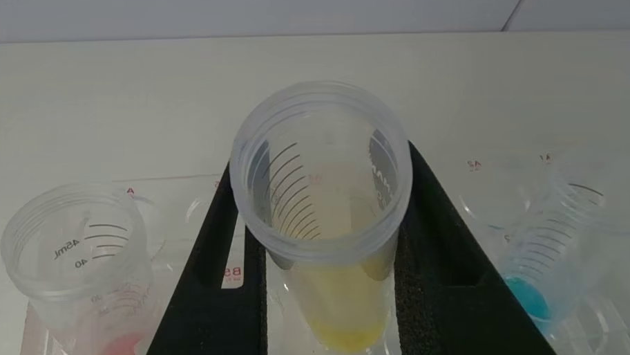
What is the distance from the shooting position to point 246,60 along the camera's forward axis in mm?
314

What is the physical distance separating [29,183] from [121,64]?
10.3 centimetres

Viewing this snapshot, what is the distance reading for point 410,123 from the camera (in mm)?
305

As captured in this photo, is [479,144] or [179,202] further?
[479,144]

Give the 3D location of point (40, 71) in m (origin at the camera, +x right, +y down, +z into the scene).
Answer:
(-0.186, -0.071, 0.285)

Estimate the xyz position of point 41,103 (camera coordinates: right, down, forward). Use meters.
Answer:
(-0.176, -0.048, 0.273)

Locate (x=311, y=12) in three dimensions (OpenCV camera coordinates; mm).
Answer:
(-3, -117, 314)

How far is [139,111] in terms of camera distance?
281 millimetres

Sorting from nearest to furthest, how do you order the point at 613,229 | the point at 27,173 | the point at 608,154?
the point at 27,173 → the point at 613,229 → the point at 608,154

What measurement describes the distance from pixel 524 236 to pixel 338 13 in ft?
0.629

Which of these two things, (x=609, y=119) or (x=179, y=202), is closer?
(x=179, y=202)

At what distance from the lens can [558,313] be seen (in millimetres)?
243

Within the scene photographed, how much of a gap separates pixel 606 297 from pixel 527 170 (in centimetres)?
8.5

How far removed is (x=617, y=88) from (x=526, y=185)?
14.1cm

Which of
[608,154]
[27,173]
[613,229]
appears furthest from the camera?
[608,154]

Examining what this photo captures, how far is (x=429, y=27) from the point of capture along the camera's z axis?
0.349 metres

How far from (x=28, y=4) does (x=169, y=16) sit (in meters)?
0.088

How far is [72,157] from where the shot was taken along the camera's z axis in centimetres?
25.8

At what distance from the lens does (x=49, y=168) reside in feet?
0.825

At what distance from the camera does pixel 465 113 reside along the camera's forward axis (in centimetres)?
31.8

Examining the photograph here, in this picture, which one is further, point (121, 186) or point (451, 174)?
point (451, 174)

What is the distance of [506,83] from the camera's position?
1.116 feet

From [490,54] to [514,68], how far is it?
2.1 cm
